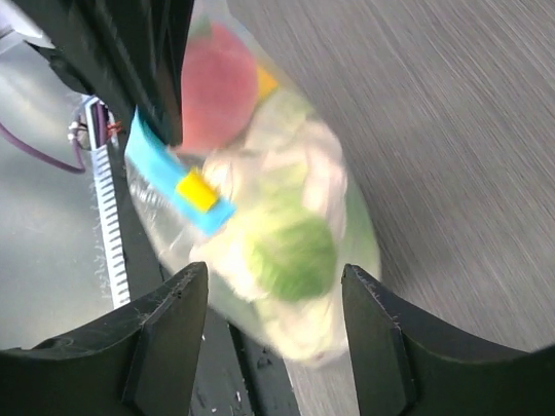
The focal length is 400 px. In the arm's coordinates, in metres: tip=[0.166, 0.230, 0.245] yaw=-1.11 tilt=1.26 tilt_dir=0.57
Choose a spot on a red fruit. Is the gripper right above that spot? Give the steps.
Red fruit: pixel (220, 73)
Spot straight below the gripper: (357, 337)
Gap right in the image ≈ -0.024 m
Gap up in the image ≈ 0.094 m
Image right, in the arm's axes = (cos(yaw), sin(yaw)) = (cos(-1.11), sin(-1.11)) = (0.445, -0.896)
Image up, in the arm's axes = (-sin(yaw), cos(yaw)) = (0.896, 0.445)
Move = gap right · image right + gap up · image up = -0.024 · (0.445, -0.896) + 0.094 · (0.896, 0.445) = (0.074, 0.063) m
Target = tip + move = (0.166, 0.230) + (0.074, 0.063) = (0.240, 0.293) m
Length of the move = √(0.074² + 0.063²) = 0.097 m
Lined up (within 0.02 m)? 0.097 ≥ 0.02, so no
